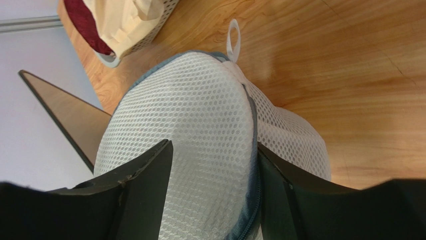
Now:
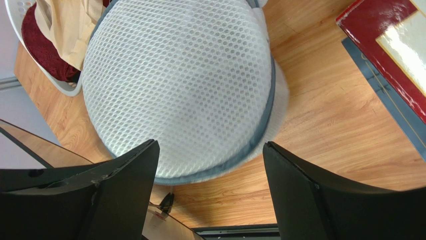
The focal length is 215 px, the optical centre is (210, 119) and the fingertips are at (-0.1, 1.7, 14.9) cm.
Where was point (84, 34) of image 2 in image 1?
[128, 25]
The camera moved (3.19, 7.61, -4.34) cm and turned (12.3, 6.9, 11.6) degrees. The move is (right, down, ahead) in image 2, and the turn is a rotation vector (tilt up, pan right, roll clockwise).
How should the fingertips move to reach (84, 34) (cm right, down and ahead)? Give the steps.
In image 1: (128, 25)
Lens distortion: small
Corrected for the turn = (128, 25) rotated by (-12.3, -6.9, -11.6) degrees = (90, 92)
Parallax in y = 92 - 34 = 58 px
Pixels from centre = 92 - 119 = -27 px
Depth = (focal length × move down - pixels from centre × move ahead) / parallax = (215 × 7.61 - (-27) × (-4.34)) / 58 = (1636.15 - 117.18) / 58 = 1518.97 / 58 = 26.2 cm
Right of the camera ≈ -15.5 cm
Down from the camera ≈ -10.5 cm
Offset = (right, down, depth) - fingertips = (-15.5, -10.5, 26.2) - (-0.1, 1.7, 14.9) = (-15.4, -12.2, 11.3) cm
Between the fingers? no
